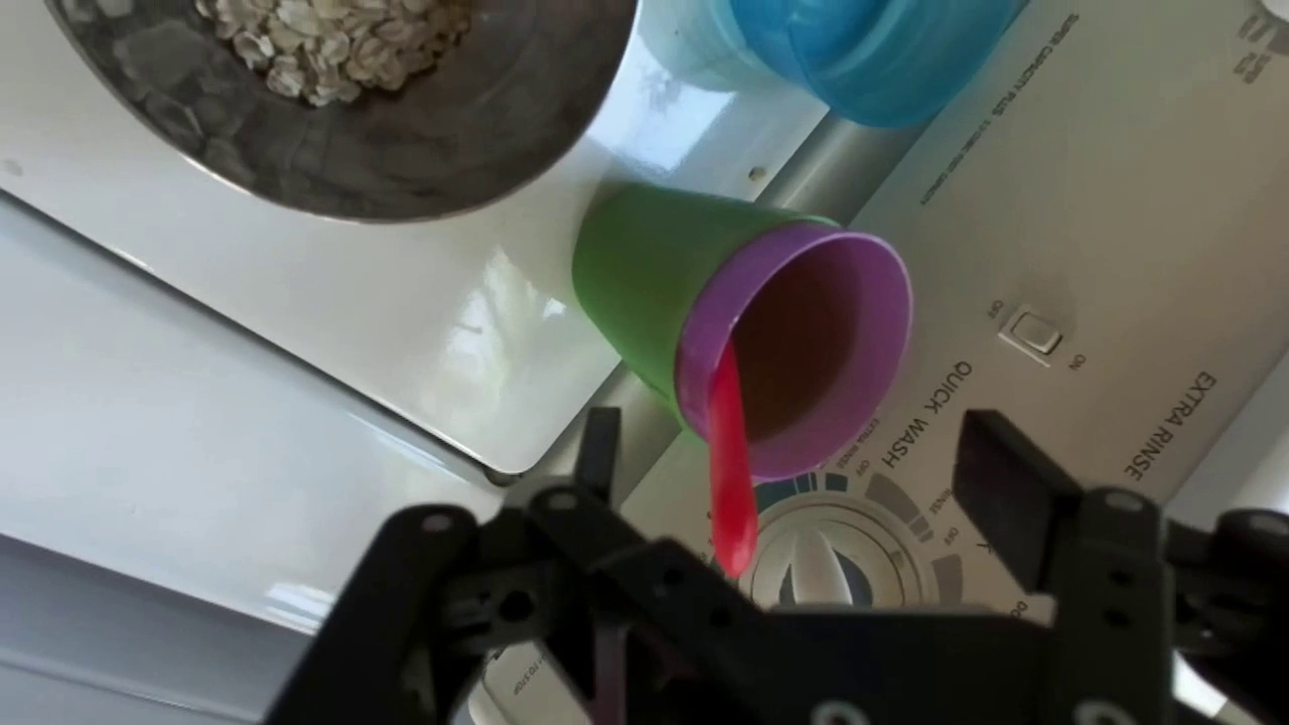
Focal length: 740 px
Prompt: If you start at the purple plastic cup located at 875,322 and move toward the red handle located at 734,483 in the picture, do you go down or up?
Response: down

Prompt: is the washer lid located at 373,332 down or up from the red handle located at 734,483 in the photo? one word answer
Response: up

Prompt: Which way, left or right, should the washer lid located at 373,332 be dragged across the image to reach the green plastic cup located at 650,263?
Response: right

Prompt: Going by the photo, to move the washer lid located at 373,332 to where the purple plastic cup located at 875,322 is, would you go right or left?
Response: right

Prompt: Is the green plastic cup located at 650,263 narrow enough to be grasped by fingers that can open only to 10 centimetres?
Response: yes

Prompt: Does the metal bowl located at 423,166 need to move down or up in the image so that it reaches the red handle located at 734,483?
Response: down

